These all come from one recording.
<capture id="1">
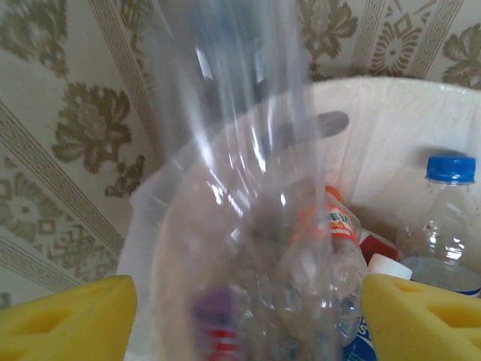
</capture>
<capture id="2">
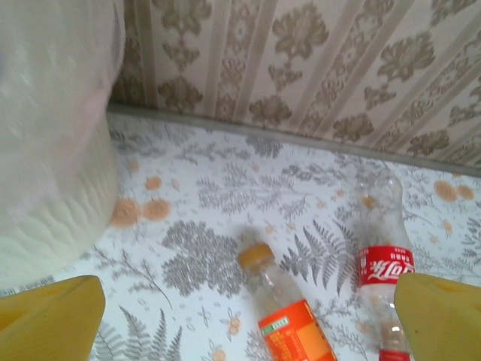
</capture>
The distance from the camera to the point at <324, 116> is 46.4 centimetres.
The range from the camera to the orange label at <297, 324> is 28.0 centimetres.
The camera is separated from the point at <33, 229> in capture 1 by 19.6 centimetres.
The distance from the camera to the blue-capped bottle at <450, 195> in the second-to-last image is 24.0 centimetres.
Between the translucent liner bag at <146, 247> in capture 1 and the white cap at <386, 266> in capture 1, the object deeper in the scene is the white cap.
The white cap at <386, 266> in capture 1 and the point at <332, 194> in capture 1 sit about 8.8 centimetres from each other.
